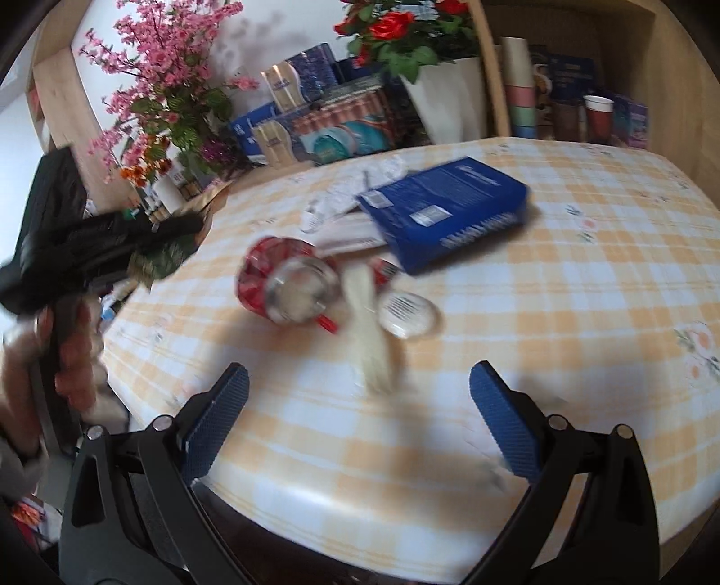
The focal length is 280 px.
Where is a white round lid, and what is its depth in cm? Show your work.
Location: (407, 312)
Endpoints: (380, 309), (436, 322)
Size in pixels = √((436 − 380)² + (322 − 309)²) = 57 px
Actual size ≈ 4.3 cm
Distance from the camera = focal length × actual size / size in pixels = 280 × 4.3 / 57 = 21.1 cm
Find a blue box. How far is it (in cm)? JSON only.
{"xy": [450, 211], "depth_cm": 22.5}
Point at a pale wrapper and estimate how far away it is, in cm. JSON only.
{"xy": [369, 328], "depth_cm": 21.7}
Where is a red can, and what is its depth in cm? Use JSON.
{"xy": [279, 279], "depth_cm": 21.2}
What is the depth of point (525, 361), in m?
0.156
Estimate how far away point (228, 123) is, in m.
0.898
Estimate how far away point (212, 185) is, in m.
1.010
